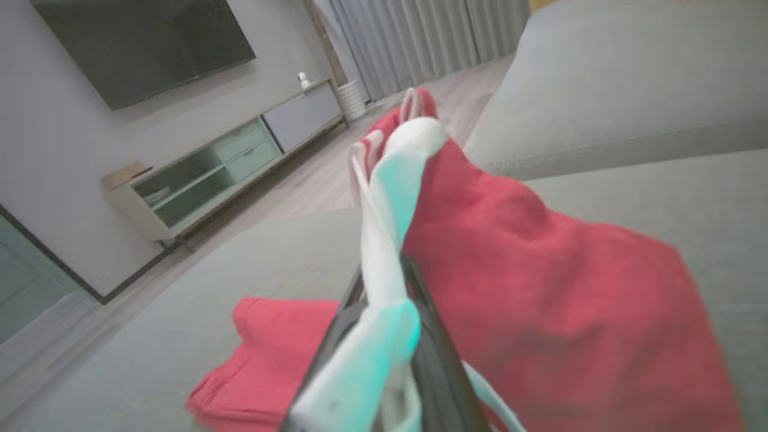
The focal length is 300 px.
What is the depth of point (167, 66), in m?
1.864
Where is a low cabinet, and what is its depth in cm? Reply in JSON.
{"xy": [228, 162], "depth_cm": 194.2}
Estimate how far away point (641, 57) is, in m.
0.452
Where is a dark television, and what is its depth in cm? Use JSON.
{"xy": [144, 42], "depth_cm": 175.8}
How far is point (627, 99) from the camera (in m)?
0.383
